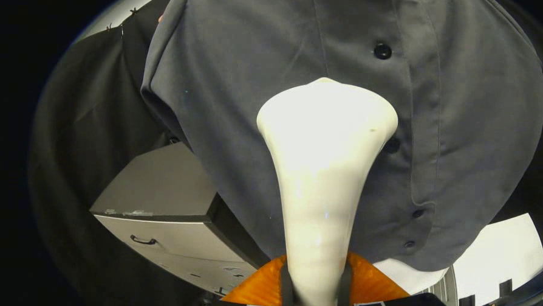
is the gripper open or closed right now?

Closed on the white tool

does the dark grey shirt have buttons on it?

Yes, dark buttons

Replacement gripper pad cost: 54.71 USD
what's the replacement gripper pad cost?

The replacement gripper pad costs 54.71 USD.

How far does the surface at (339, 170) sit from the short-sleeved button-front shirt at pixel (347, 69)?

The distance is about 10.3 cm.

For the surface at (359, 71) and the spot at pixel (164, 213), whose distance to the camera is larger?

Farther: the spot at pixel (164, 213)

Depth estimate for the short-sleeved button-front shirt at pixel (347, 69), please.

Its depth is about 14.1 cm.

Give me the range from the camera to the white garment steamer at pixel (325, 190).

About 9.7 cm.

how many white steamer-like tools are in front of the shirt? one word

One

